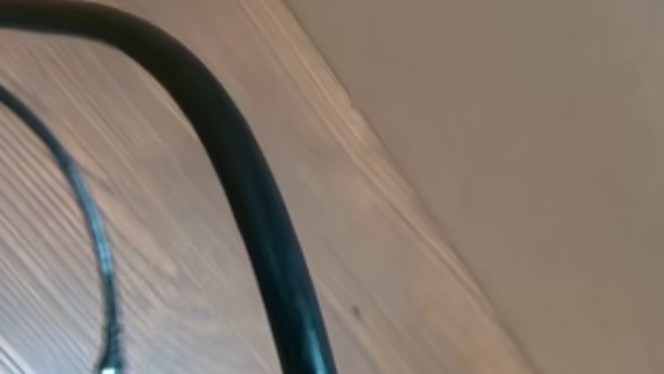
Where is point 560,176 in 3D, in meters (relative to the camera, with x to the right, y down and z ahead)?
(0.202, -0.009, 0.593)

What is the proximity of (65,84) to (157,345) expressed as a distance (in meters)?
0.199

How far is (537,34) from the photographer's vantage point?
1.746 ft

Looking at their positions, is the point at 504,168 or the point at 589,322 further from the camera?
the point at 589,322

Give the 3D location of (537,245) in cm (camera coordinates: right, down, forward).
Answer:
(20.0, 5.7, 65.1)

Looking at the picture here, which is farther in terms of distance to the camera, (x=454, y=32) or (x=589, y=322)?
(x=589, y=322)

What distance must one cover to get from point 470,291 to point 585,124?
23.4cm

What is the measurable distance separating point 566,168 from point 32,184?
425 millimetres

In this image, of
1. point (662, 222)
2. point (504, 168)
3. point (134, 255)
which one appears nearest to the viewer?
point (134, 255)

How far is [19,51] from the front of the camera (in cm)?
48.3

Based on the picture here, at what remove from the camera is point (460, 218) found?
0.684 metres

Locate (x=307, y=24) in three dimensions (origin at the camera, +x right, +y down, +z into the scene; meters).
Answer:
(-0.022, -0.153, 0.651)

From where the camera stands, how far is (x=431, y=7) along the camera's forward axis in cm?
57.1

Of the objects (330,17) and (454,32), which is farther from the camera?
(330,17)

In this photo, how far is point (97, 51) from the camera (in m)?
0.519

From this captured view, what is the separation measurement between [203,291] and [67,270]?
102 millimetres

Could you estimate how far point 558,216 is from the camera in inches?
24.38

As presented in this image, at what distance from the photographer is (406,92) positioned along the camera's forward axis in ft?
2.086

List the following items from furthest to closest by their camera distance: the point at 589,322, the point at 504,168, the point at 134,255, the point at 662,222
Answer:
the point at 589,322
the point at 504,168
the point at 662,222
the point at 134,255

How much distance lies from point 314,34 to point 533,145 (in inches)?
9.09

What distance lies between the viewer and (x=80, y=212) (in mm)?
481

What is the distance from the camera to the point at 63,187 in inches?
18.83

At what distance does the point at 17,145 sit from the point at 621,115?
44.7cm
